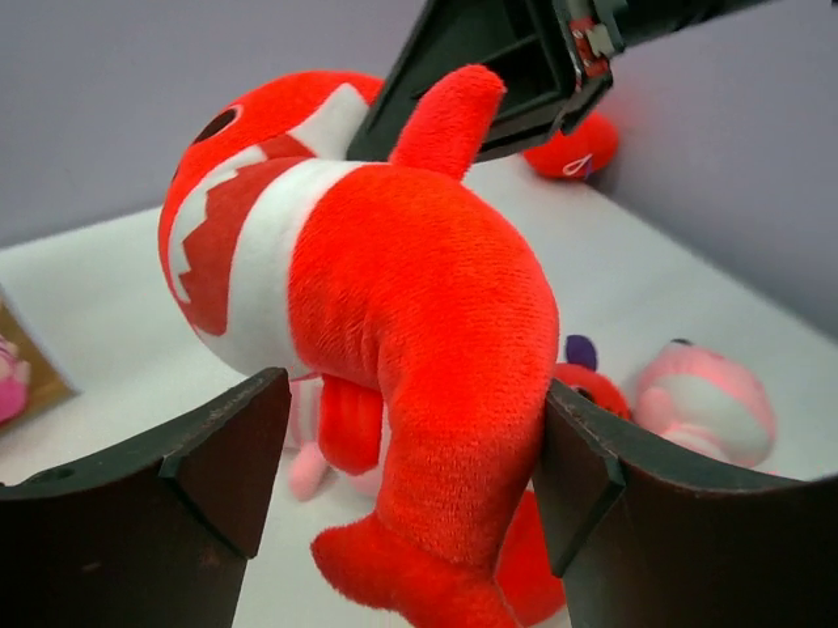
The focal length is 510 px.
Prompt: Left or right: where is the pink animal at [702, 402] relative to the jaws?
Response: right

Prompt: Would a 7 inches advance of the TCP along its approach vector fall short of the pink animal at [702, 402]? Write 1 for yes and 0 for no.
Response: 0

